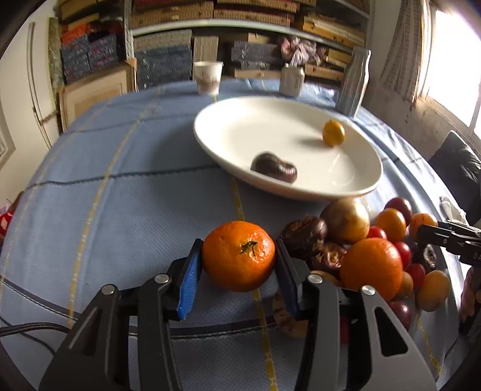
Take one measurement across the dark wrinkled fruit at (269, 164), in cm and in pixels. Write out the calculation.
Real size ≈ 4.4 cm
Edges: (253, 159), (297, 174)
Size in the image = √((297 − 253)² + (174 − 159)²) = 46 px
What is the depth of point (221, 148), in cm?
21.7
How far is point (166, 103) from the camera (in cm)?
36.8
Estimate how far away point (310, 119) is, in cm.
30.0
